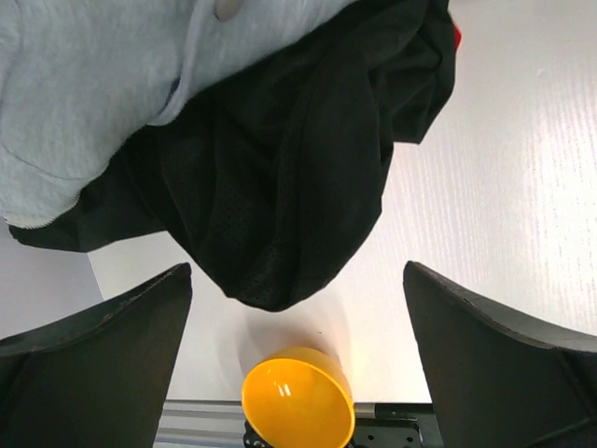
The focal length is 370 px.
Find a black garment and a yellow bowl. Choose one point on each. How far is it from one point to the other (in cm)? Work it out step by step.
Black garment: pixel (264, 179), depth: about 16.2 cm
Yellow bowl: pixel (297, 397), depth: about 38.1 cm
Offset across the image: about 20.0 cm
Depth offset = 38.1 - 16.2 = 21.9 cm
Distance = sqrt(offset across the image^2 + depth offset^2) = sqrt(20.0^2 + 21.9^2) = 29.7 cm
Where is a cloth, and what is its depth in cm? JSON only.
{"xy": [94, 70], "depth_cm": 20.1}
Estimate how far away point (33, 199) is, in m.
0.256
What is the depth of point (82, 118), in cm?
19.5
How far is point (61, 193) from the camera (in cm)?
24.8
